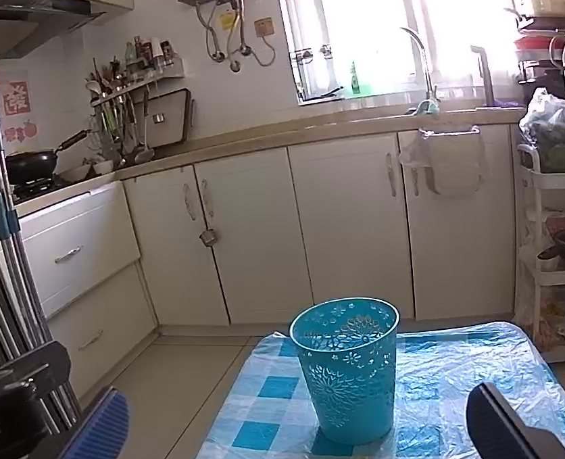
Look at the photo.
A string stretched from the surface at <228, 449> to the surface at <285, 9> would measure 6 feet.
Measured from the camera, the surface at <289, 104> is 6 feet away.
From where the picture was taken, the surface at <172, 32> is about 6 feet away.
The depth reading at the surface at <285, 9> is 6 feet.
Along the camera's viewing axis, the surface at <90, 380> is 4 feet out.
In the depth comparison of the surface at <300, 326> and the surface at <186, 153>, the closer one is the surface at <300, 326>.
